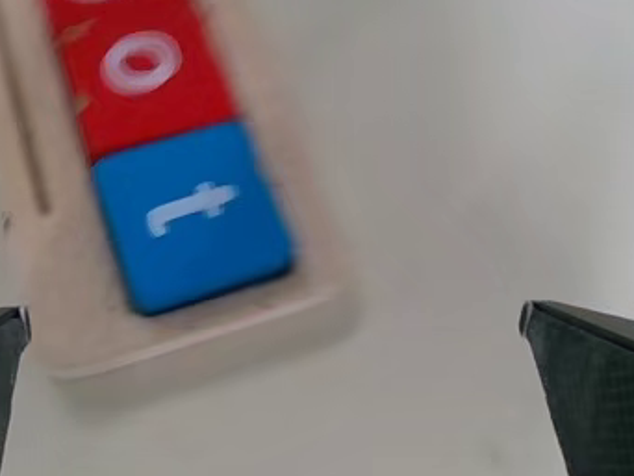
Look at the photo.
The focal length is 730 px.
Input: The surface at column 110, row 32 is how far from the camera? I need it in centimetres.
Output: 14.0 centimetres.
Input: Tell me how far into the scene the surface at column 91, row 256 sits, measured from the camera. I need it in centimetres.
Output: The surface at column 91, row 256 sits about 12.4 centimetres away.
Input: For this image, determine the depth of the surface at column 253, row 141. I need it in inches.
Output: Its depth is about 5.3 inches.
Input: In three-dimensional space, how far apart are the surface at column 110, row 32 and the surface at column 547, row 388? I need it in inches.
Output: My estimate is 4.0 inches.
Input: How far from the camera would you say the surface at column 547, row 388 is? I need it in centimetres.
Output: The camera is 10.3 centimetres from the surface at column 547, row 388.
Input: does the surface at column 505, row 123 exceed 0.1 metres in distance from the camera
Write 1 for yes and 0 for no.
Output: 1
